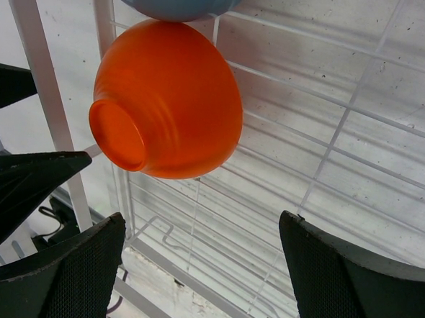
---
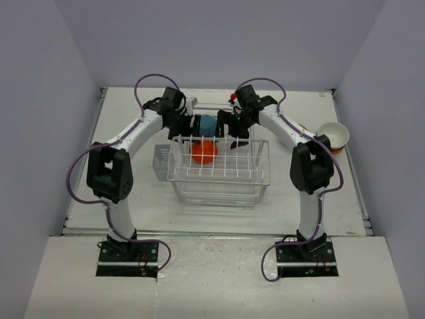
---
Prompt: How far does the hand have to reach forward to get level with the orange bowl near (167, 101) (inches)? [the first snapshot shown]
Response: 1.9 in in the pointing direction.

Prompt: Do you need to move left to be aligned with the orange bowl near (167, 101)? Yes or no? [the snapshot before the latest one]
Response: Yes.

